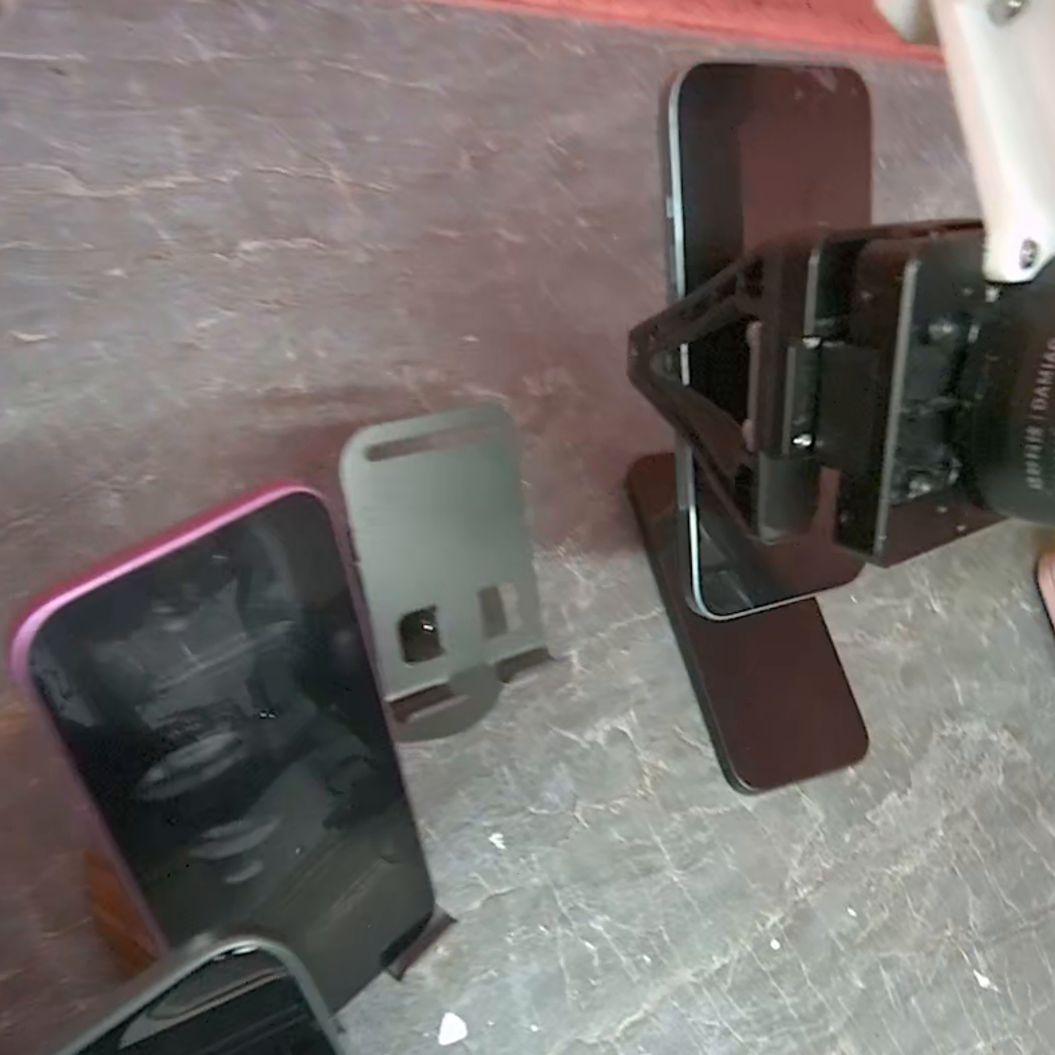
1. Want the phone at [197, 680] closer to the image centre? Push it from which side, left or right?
Left
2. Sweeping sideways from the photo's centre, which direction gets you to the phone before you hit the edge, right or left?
Left
